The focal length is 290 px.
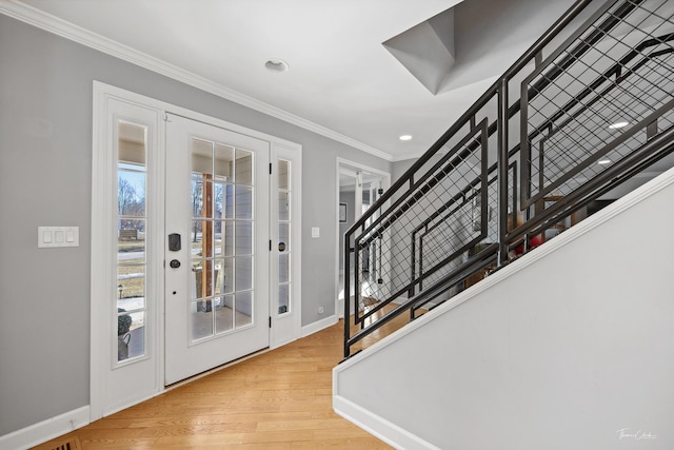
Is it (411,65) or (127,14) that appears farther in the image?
(411,65)

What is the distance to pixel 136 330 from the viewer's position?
1983 millimetres

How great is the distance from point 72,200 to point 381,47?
215 centimetres

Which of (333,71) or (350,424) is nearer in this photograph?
(350,424)

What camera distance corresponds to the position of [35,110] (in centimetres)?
161

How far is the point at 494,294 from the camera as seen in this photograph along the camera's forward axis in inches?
49.4

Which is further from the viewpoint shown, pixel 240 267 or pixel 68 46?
pixel 240 267

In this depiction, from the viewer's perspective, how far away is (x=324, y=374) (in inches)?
94.3

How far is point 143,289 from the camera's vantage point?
2.02 meters

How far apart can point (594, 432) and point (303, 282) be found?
2.58 meters

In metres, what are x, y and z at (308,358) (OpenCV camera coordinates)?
(-0.27, 1.26, 2.68)

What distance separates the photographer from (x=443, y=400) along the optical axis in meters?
1.42

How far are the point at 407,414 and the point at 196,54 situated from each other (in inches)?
104

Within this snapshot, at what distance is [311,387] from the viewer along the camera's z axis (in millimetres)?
2205

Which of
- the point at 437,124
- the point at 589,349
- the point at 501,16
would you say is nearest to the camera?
the point at 589,349

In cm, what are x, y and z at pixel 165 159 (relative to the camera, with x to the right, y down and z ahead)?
(-127, -48, 212)

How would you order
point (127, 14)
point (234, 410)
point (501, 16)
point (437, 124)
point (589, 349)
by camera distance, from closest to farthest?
point (589, 349)
point (127, 14)
point (234, 410)
point (501, 16)
point (437, 124)

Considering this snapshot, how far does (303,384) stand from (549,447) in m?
1.61

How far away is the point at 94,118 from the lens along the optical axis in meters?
1.79

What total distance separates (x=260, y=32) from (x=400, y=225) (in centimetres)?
338

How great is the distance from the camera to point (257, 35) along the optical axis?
1.78 m

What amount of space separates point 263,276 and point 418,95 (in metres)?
2.20

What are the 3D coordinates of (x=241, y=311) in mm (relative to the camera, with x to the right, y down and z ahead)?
(-877, 795, 2627)
